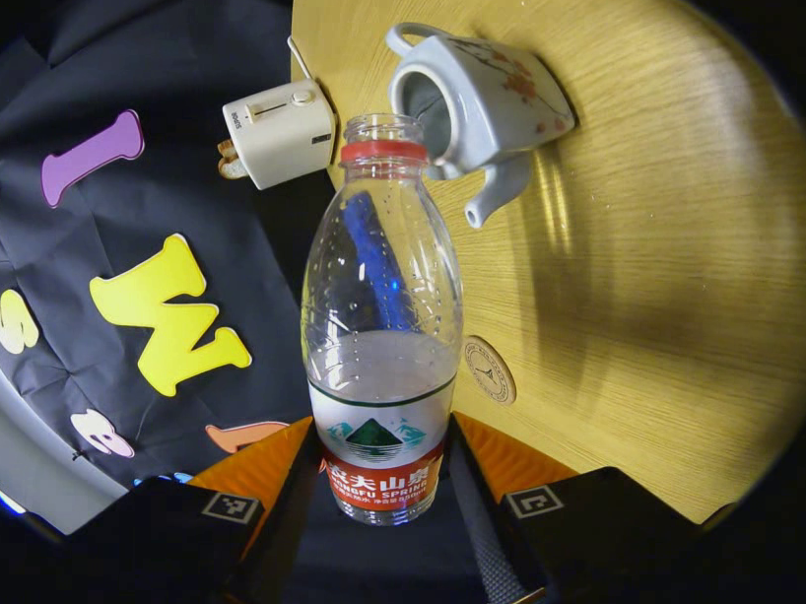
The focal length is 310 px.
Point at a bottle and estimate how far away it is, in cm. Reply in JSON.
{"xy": [380, 308], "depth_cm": 8.9}
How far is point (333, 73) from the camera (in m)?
0.370
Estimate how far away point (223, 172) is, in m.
0.527
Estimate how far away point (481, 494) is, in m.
0.070
